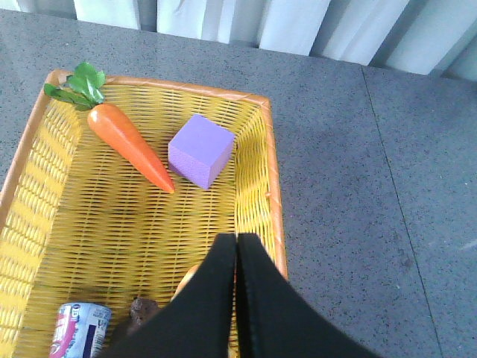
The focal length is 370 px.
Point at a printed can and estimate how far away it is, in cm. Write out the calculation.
Pixel: (78, 330)
Edge pixels: (56, 326), (104, 337)
Size in the image = sqrt((104 - 56)^2 + (337 - 326)^2) = 49 px
Actual size: about 4.3 cm
Distance from the camera = focal length * actual size / size in the image = 370 * 4.3 / 49 = 32.5 cm
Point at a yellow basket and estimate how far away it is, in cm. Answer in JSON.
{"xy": [273, 186], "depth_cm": 43.5}
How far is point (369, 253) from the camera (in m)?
0.490
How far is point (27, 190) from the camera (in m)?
0.383
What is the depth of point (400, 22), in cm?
65.1
